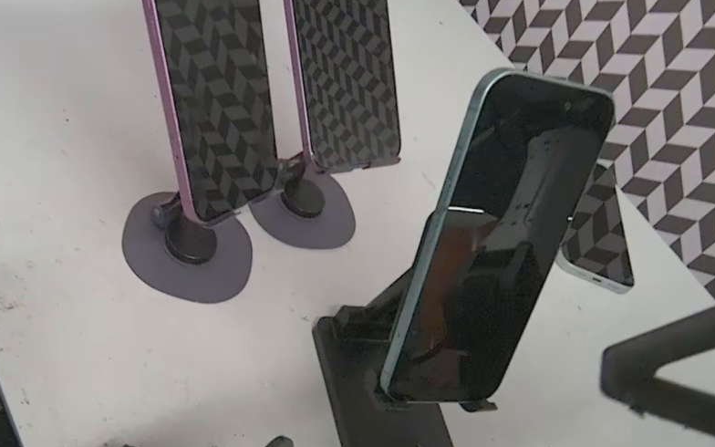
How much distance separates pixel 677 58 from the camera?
702 millimetres

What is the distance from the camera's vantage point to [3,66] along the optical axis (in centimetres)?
42.3

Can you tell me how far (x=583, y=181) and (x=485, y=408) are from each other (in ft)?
0.377

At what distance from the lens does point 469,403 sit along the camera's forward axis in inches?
13.27

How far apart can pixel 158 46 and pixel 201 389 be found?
16.3 centimetres

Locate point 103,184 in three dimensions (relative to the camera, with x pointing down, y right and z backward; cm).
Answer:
(-2.4, -16.4, -39.1)

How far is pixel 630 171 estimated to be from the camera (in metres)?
0.735

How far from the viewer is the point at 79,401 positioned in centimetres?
28.3

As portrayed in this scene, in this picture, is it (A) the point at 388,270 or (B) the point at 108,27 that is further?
(B) the point at 108,27

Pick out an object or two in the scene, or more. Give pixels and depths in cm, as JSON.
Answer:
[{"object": "tilted phone", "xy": [494, 241], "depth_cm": 30.4}]

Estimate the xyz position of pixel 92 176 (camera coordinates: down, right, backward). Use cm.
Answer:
(-2.9, -17.2, -39.2)

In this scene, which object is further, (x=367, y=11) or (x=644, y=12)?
(x=644, y=12)

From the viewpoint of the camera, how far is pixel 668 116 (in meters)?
0.708

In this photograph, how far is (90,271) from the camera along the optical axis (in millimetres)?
340

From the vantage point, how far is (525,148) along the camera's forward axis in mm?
294

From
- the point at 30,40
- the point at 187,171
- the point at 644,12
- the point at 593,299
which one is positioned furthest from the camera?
the point at 644,12

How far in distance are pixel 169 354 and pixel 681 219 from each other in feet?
1.847

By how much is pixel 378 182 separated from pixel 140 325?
0.814ft
